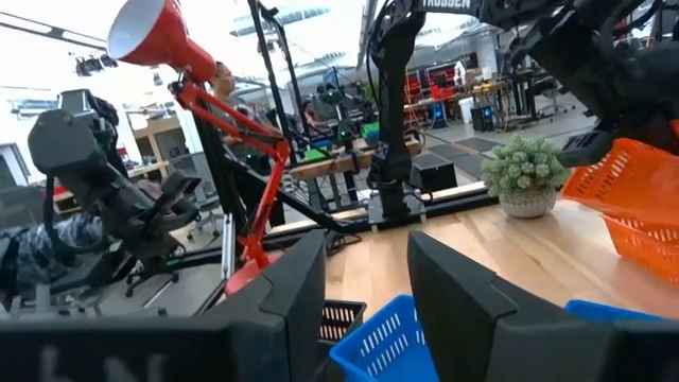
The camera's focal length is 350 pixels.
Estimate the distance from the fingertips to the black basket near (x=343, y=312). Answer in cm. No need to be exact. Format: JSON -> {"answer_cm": 33}
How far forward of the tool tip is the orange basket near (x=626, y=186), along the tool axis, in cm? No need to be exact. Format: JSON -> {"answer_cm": 29}
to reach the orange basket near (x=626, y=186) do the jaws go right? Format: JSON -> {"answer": true}
